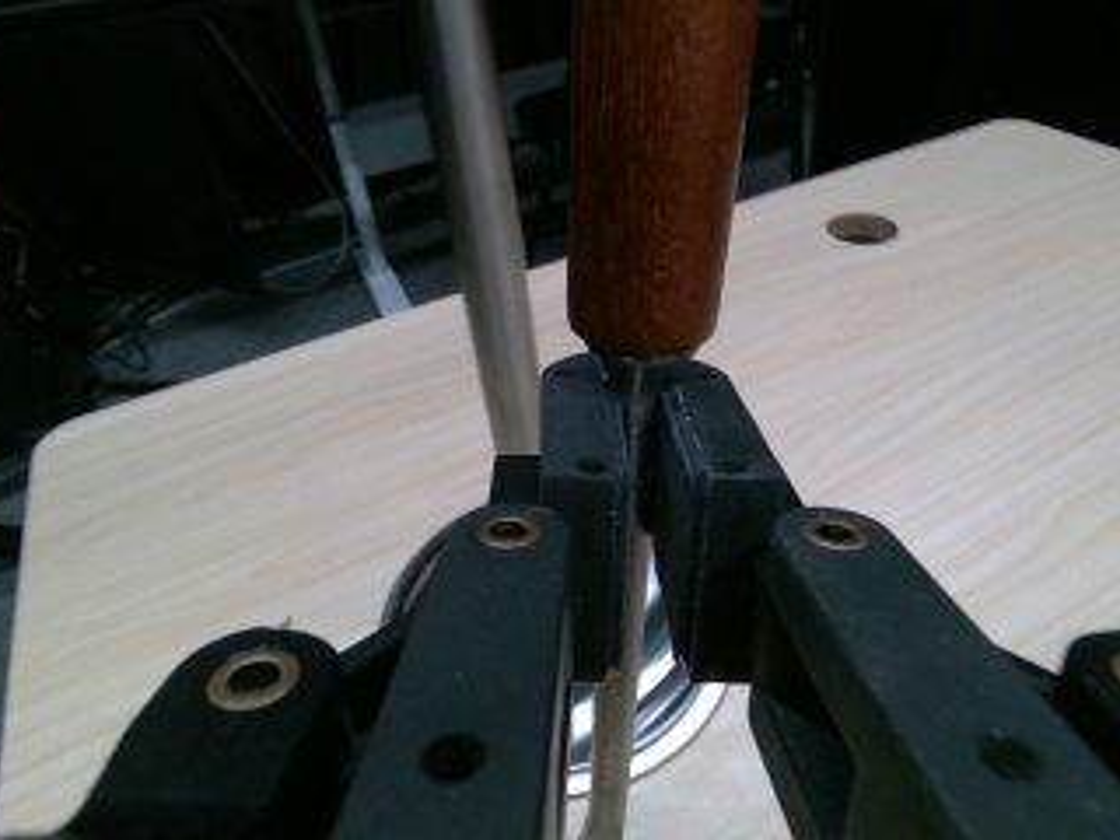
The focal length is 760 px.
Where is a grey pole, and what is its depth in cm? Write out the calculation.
Pixel: (488, 309)
Edge pixels: (454, 231), (520, 220)
Size in the image = sqrt((520 - 454)**2 + (231 - 220)**2) = 67 px
Actual size ~ 1.7 cm
Depth = focal length * actual size / size in the image = 760 * 1.7 / 67 = 19.3 cm
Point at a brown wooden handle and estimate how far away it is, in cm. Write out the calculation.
Pixel: (663, 50)
Edge pixels: (575, 175), (735, 179)
Size in the image = sqrt((735 - 575)**2 + (179 - 175)**2) = 160 px
Actual size ~ 1.9 cm
Depth = focal length * actual size / size in the image = 760 * 1.9 / 160 = 9.0 cm
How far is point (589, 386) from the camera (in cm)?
10.2
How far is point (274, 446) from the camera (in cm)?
42.0
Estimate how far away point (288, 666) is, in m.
0.061
